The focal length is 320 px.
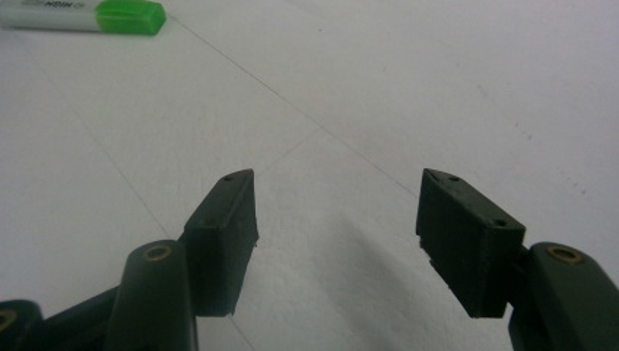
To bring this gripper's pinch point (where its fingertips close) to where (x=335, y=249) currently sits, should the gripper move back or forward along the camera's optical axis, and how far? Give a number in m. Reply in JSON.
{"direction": "forward", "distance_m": 0.023}

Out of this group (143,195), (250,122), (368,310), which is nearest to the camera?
(368,310)

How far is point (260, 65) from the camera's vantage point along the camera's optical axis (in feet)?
0.665

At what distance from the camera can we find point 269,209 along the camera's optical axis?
146 millimetres

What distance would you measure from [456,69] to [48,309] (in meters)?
0.238

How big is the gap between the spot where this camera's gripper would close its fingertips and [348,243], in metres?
0.034

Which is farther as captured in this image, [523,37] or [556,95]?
[523,37]

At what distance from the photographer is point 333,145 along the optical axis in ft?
0.543

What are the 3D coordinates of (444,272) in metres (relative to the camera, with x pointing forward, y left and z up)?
(0.085, -0.037, -0.026)

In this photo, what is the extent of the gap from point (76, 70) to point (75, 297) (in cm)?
15.2

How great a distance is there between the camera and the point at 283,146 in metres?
0.166

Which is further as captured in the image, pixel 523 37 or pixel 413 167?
pixel 523 37

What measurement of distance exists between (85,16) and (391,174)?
23.3 centimetres

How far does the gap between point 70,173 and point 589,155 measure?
262 millimetres

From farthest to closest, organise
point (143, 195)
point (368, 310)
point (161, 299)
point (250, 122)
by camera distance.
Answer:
1. point (250, 122)
2. point (143, 195)
3. point (368, 310)
4. point (161, 299)

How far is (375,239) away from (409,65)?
0.120 m

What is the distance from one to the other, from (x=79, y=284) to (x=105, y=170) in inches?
2.26

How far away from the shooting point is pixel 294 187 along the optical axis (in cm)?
15.2

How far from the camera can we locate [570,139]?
0.164 metres

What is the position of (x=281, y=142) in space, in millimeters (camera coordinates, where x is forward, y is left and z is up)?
(168, 15, 17)

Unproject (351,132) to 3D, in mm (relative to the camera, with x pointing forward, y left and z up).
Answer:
(170, -23, 23)

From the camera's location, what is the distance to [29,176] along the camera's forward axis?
160mm

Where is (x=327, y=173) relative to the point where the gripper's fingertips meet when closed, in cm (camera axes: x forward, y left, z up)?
(4.4, 0.0, 0.7)

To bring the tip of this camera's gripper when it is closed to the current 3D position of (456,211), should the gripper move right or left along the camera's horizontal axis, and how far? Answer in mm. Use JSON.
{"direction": "right", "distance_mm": 28}

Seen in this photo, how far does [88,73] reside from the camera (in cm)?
20.3

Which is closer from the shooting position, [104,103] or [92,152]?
[92,152]

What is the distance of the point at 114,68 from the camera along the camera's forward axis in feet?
0.672
